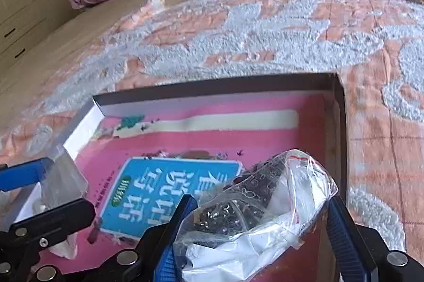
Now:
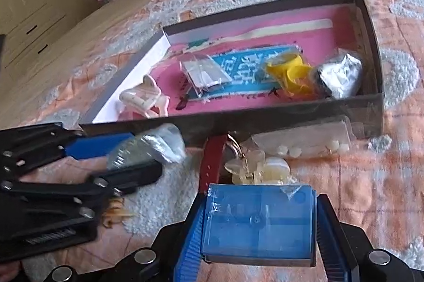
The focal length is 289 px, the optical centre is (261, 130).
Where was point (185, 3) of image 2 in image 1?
[141, 38]
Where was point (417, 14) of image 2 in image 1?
[420, 113]
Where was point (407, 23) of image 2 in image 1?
[405, 135]
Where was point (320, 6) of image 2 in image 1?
[285, 91]
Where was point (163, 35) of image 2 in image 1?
[95, 105]
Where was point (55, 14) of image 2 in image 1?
[34, 18]
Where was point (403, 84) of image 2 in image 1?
hidden
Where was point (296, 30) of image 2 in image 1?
[247, 128]
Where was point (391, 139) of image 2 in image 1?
out of view
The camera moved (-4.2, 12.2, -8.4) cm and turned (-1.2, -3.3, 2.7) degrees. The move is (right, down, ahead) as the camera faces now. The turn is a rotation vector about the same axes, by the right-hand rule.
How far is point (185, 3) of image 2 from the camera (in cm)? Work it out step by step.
In image 1: (141, 38)
Lens distortion: too large to triangulate
Estimated depth ~ 64.3 cm
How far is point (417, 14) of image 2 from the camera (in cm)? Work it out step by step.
In image 1: (420, 113)
Lens distortion: too large to triangulate
Estimated depth ~ 31.1 cm
